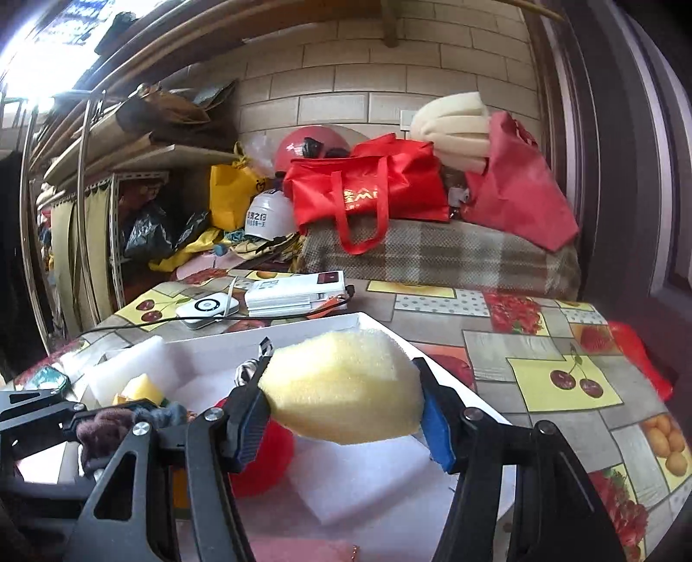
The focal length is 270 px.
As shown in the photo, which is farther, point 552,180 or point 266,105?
point 266,105

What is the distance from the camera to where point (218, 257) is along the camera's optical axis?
72.6 cm

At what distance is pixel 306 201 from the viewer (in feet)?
2.008

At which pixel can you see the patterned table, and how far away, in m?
[541, 346], 0.301 m

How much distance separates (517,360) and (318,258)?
0.516 metres

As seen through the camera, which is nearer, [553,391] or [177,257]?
[553,391]

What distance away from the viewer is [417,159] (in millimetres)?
540

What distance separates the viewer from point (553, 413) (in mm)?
185

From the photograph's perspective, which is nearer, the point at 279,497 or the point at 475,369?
the point at 279,497

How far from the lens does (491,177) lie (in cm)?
49.9

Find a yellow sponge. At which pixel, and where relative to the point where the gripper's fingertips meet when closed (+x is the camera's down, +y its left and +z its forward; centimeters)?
[344, 384], offset (-0.9, 0.1, -5.0)

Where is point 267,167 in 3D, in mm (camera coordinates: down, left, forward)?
(-412, 247, 781)

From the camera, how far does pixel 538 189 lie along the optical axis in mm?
457

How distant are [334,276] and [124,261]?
2.912 ft

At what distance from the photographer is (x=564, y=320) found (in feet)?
1.115

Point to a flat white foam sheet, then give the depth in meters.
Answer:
(368,470), 0.155 meters

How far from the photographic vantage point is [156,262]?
85.8 centimetres

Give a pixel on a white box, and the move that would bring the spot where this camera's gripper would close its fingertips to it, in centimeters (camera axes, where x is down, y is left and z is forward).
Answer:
[298, 291], offset (-3.9, 6.3, 23.8)

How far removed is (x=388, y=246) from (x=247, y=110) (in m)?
0.864

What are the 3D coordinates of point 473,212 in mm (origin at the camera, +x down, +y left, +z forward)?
(-208, -331, 601)

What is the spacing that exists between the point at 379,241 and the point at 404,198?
0.373 ft
